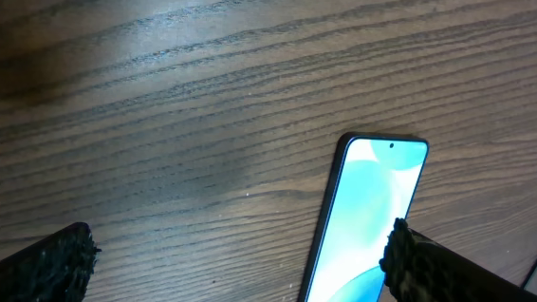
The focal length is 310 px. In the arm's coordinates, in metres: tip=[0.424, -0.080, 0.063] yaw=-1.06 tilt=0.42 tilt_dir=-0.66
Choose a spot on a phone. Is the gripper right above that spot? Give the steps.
Phone: at (379, 160)
Going straight down, the gripper lands at: (189, 159)
Gap right in the picture ≈ 0.122 m
Gap up in the picture ≈ -0.015 m
Picture right, in the arm's axes = (cos(yaw), sin(yaw)) = (cos(-1.06), sin(-1.06)) = (0.489, -0.872)
Picture up, in the arm's axes = (-sin(yaw), cos(yaw)) = (0.872, 0.489)
Move = gap right × picture right + gap up × picture up = 0.122 × (0.489, -0.872) + (-0.015) × (0.872, 0.489) = (0.047, -0.114) m
Goal = tip + move = (0.424, -0.080) + (0.047, -0.114) = (0.471, -0.194) m
Distance to move = √(0.047² + (-0.114)²) = 0.123 m
Lined up (within 0.02 m)? 0.123 ≥ 0.02, so no
